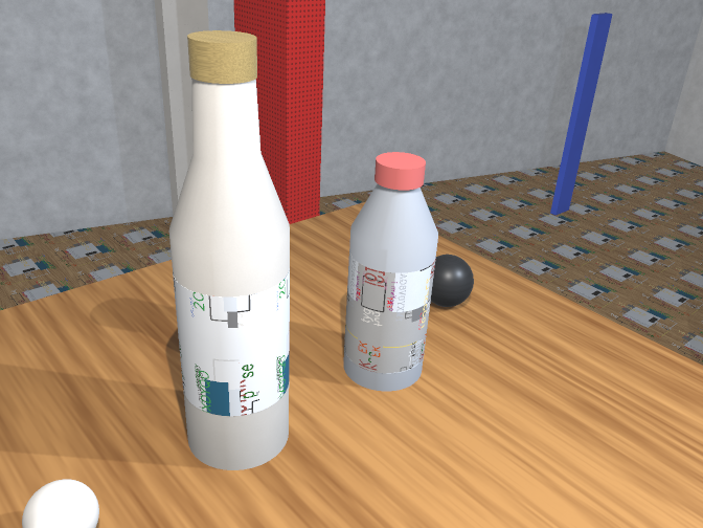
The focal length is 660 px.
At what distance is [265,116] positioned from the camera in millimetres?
1556

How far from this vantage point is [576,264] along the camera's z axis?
8.723ft

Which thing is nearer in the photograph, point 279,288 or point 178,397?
point 279,288

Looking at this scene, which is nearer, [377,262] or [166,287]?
[377,262]

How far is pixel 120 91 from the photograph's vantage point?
100.23 inches

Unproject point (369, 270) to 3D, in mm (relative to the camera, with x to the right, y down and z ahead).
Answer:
(11, 4, 406)

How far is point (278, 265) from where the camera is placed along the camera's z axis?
33.1 cm

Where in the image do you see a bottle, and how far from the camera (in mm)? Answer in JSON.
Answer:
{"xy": [390, 278], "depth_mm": 403}

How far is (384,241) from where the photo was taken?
0.395m

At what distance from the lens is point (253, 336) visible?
338 mm

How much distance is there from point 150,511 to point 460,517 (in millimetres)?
165

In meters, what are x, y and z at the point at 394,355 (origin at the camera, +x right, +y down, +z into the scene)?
(0.028, 0.060, 0.431)

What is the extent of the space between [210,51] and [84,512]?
0.724 feet

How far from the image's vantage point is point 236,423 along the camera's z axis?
0.361 metres

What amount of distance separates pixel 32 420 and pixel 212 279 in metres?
0.177

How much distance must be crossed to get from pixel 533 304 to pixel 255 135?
0.327m

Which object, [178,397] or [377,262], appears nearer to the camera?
[377,262]

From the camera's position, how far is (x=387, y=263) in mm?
399

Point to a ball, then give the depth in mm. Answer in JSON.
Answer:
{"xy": [451, 281], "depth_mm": 516}
